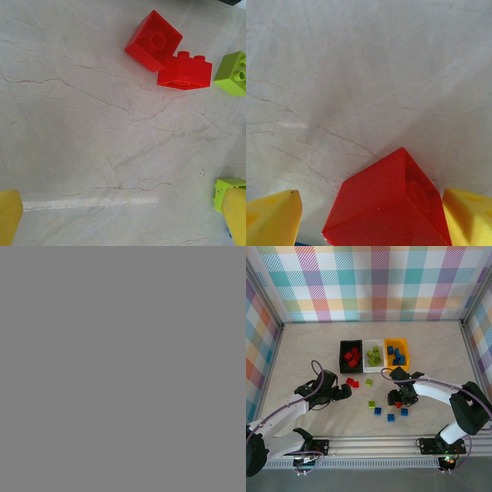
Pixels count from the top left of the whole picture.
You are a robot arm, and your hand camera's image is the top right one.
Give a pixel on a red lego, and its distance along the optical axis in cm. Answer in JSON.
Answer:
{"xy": [385, 205], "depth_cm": 6.7}

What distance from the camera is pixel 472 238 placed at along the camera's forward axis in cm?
6.8

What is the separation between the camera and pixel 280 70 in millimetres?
87

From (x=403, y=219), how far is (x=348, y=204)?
2.4 centimetres

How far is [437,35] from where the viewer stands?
0.073 m

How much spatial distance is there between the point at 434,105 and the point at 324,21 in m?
0.055

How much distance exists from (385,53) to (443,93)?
1.10 inches

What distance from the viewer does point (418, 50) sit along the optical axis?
76 mm

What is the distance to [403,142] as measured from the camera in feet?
0.298

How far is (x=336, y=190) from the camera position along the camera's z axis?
107 mm

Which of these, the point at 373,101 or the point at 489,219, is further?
the point at 373,101

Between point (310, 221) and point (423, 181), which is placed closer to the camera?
point (423, 181)

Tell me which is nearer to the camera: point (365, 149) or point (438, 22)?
point (438, 22)

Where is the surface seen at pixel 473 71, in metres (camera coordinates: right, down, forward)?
(0.039, -0.019, 0.076)

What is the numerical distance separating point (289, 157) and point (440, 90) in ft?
0.263

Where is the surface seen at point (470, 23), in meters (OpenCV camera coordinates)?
(0.035, -0.035, 0.070)

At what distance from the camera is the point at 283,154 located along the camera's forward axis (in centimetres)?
10.4

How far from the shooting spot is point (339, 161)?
0.100m
